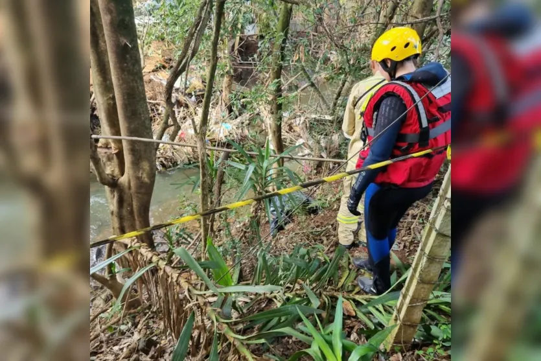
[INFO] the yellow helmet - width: 0.21 metres
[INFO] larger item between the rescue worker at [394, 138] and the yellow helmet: the rescue worker
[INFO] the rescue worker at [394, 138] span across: 0.50 metres
